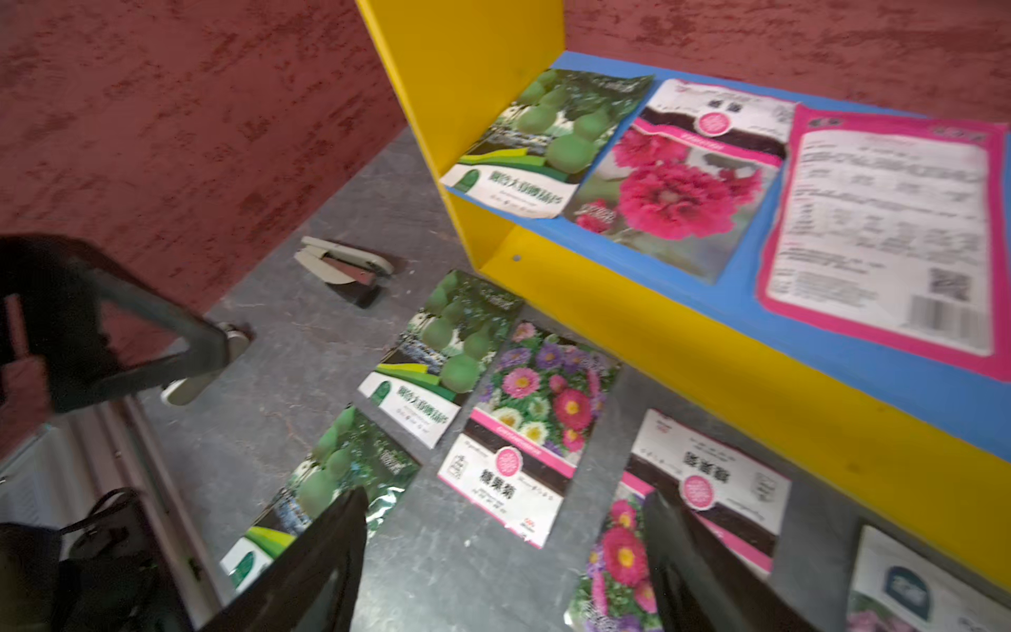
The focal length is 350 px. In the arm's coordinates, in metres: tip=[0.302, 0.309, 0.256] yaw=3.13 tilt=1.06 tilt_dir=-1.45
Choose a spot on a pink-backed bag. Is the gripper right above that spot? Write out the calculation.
Pink-backed bag: pixel (886, 253)
Going straight down, the gripper lands at: (565, 543)
Gap right in the picture ≈ 0.203 m
Gap up in the picture ≈ 0.126 m
Picture right, in the arm's axes = (cos(yaw), sin(yaw)) = (cos(3.13), sin(3.13)) = (-1.000, 0.012)
Picture up, in the arm's axes = (-sin(yaw), cos(yaw)) = (-0.012, -1.000)
Move = gap right * picture right + gap up * picture up = 0.203 * (-1.000, 0.012) + 0.126 * (-0.012, -1.000) = (-0.205, -0.124) m
New position = tip + move = (0.302, 0.309) + (-0.205, -0.124) = (0.097, 0.185) m
Length of the move = sqrt((-0.205)^2 + (-0.124)^2) = 0.240 m
Lined up (within 0.02 m)? 0.240 >= 0.02, so no
